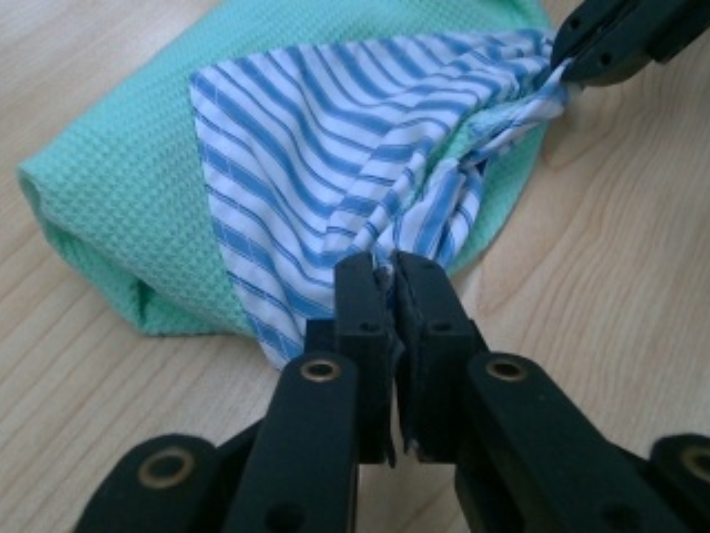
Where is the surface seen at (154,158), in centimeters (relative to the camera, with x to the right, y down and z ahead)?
(-4.5, -2.4, 10.5)

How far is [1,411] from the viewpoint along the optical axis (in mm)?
121

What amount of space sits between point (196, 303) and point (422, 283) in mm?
56

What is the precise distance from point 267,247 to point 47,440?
0.251 ft

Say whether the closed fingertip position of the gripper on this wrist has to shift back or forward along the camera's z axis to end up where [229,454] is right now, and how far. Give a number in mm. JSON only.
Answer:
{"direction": "back", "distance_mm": 49}

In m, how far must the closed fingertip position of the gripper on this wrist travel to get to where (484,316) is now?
0.037

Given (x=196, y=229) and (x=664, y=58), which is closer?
(x=196, y=229)

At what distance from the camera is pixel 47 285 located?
0.454 feet

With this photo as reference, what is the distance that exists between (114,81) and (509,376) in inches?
7.08

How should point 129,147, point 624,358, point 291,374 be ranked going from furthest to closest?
point 624,358 > point 129,147 > point 291,374

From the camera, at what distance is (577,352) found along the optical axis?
0.420 feet

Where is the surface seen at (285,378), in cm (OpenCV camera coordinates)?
(-1.0, 1.6, 6.9)

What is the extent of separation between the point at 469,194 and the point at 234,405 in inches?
3.34

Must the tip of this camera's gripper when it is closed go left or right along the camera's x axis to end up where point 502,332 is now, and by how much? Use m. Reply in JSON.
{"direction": "right", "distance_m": 0.035}

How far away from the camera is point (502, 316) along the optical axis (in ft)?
0.436

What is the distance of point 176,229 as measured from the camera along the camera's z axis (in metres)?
0.101

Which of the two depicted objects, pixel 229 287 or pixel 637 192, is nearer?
pixel 229 287

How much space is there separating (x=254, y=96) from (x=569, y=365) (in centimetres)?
10.8

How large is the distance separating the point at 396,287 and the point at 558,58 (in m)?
0.093

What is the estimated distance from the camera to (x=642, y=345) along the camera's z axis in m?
0.129

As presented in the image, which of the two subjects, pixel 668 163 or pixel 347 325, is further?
pixel 668 163

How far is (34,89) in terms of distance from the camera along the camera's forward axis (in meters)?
0.178

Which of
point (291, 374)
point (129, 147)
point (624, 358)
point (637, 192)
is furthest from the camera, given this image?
point (637, 192)

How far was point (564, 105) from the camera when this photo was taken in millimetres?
141

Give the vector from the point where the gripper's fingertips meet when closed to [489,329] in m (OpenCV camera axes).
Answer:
(0.032, 0.009, 0.017)

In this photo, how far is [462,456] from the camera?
0.253 ft

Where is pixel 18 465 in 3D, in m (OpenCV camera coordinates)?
(-0.083, 0.049, 0.115)
